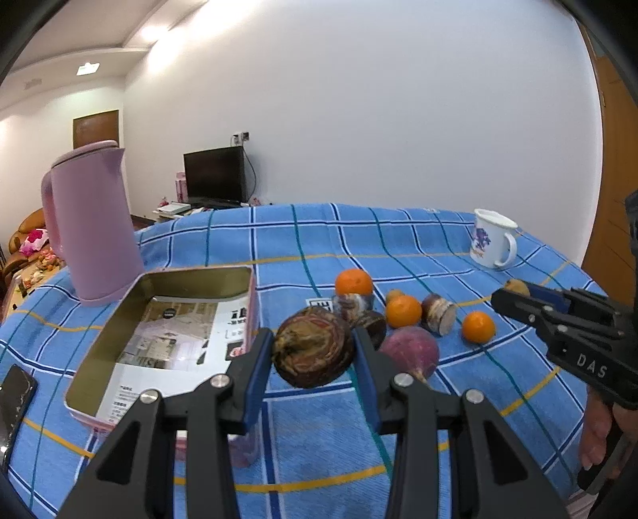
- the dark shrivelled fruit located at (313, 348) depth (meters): 0.101
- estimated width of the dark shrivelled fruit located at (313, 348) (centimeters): 3.7
